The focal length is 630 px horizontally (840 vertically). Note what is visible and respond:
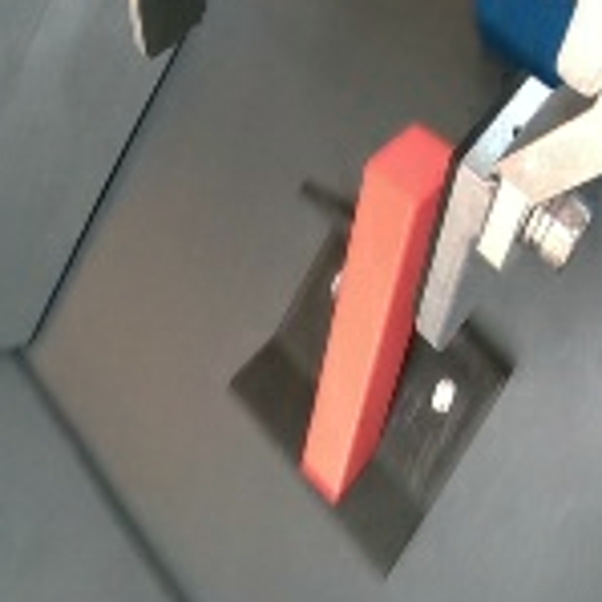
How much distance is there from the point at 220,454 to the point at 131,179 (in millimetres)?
160

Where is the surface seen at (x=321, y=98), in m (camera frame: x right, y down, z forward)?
(0.012, -0.095, 0.394)

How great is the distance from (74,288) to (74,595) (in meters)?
0.16

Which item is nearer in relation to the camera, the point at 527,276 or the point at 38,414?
the point at 527,276

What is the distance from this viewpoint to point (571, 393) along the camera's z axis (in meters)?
0.34

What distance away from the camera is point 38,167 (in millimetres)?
431

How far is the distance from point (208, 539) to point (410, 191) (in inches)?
9.86

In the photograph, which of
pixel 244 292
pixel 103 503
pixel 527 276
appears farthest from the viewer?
pixel 103 503

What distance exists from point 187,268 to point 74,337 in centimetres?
10.5

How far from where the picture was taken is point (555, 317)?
1.132 feet

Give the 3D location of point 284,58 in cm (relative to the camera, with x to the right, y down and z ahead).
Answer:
(-1.1, -11.8, 40.3)

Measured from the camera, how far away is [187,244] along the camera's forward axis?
42.8 centimetres

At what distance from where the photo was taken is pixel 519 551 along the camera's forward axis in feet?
1.15

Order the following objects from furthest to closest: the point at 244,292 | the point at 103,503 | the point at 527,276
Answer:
the point at 103,503 → the point at 244,292 → the point at 527,276

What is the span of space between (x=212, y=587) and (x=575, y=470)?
9.01 inches

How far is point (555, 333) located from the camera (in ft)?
1.13

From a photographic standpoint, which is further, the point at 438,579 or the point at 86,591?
the point at 86,591

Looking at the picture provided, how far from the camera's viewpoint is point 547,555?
0.34m

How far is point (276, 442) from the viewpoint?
362 mm

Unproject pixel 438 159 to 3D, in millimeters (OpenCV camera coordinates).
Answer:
(57, -45, 266)

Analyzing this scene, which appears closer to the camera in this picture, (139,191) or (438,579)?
(438,579)

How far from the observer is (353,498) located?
0.35 meters

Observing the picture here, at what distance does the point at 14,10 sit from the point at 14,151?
2.84 inches
